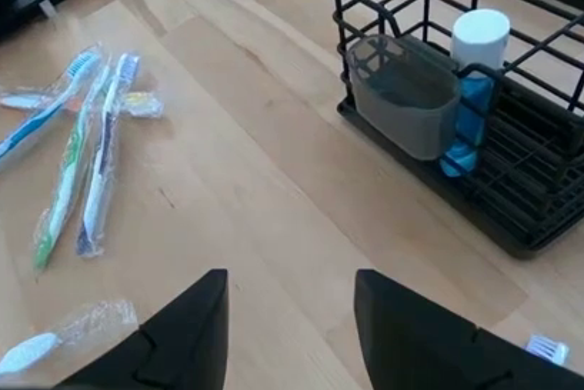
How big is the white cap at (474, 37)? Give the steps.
Real size ~ 2.1 cm
Edges: (453, 36), (507, 40)
Size in pixels = sqrt((507 - 453)**2 + (40 - 36)**2) = 54 px
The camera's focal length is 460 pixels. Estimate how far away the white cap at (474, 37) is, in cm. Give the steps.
Depth = focal length * real size / size in pixels = 460 * 2.1 / 54 = 17.9 cm
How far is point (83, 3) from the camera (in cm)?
50.6
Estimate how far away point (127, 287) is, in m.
0.29
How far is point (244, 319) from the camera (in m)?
0.26
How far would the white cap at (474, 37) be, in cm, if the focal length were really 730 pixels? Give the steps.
Depth = focal length * real size / size in pixels = 730 * 2.1 / 54 = 28.4 cm
